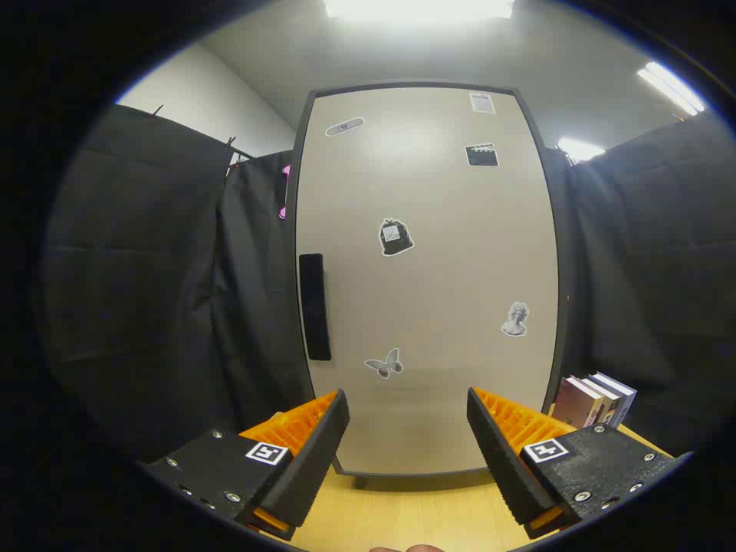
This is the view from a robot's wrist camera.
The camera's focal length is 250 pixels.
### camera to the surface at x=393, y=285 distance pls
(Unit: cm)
28.8

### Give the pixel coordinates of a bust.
x=515, y=320

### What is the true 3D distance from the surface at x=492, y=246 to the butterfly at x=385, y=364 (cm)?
21.4

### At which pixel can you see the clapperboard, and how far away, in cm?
x=482, y=154, 26.4 cm

